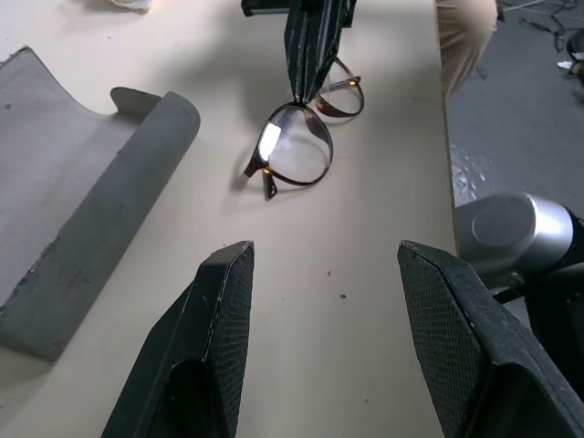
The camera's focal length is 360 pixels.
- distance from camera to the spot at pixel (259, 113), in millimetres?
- 243 millimetres
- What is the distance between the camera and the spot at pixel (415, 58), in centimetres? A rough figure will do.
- 29 centimetres
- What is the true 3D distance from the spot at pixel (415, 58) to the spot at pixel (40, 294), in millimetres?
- 293 millimetres
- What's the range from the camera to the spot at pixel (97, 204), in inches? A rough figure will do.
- 6 inches
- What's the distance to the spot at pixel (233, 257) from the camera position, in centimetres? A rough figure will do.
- 8 centimetres
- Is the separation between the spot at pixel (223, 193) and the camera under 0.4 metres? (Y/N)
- Y
